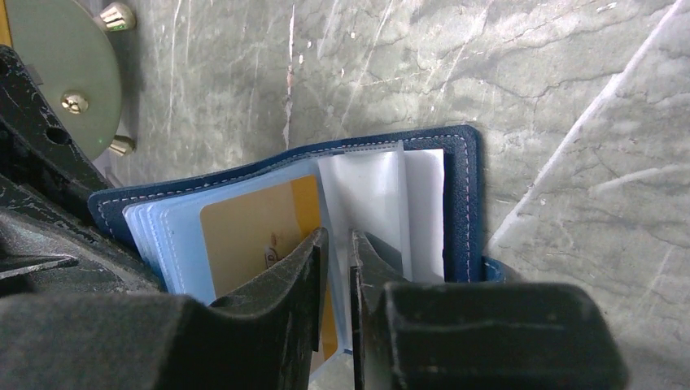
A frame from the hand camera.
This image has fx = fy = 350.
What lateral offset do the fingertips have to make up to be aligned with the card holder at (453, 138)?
3.9 centimetres right or so.
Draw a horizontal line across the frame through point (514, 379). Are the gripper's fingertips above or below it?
The gripper's fingertips appear above point (514, 379) in the frame.
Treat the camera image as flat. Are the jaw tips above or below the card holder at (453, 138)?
The jaw tips appear below the card holder at (453, 138) in the camera image.
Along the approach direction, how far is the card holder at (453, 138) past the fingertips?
0.6 centimetres forward.
